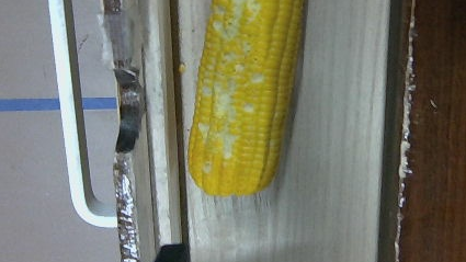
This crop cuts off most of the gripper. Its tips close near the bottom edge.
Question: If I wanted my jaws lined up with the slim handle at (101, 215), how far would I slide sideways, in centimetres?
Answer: 12.3 cm to the left or so.

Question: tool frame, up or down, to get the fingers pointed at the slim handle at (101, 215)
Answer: Move the gripper down.

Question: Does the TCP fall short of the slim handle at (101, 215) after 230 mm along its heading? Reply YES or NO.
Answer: NO

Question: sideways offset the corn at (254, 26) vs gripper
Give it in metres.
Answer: Should be 0.036 m to the left.

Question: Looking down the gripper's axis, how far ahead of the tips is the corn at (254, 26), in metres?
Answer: 0.099 m along the approach axis.

